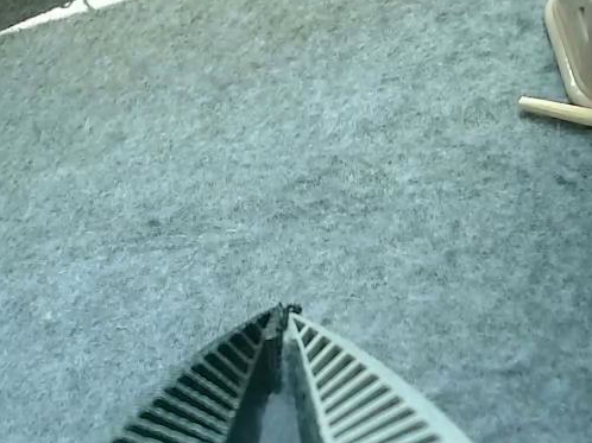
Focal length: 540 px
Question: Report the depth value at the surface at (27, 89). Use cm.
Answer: 33.6cm.

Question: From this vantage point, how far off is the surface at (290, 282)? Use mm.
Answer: 200mm.

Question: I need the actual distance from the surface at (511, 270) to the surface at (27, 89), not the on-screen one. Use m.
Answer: 0.302m.

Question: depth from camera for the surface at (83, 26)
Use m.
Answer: 0.348m.

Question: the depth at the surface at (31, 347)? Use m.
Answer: 0.233m.

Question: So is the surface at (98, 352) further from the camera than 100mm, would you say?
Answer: Yep.

